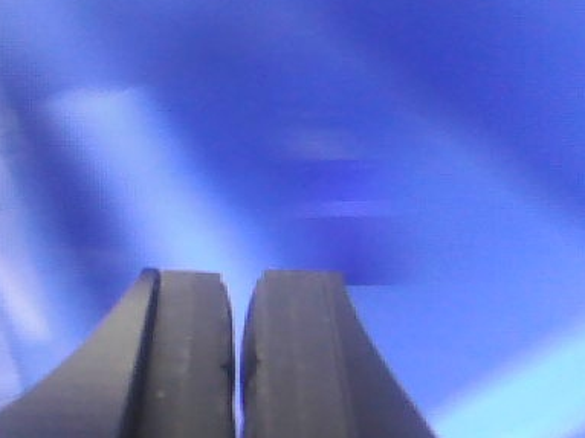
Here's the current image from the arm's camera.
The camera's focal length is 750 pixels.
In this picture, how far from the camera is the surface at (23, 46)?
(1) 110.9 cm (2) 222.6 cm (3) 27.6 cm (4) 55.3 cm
4
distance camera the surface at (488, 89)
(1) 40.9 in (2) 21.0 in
2
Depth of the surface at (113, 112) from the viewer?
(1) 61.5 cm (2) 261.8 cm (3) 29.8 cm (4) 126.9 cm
1
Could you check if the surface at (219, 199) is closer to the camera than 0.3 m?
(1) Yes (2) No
2
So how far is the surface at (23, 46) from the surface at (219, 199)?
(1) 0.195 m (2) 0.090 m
1
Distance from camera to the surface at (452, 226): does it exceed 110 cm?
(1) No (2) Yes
1
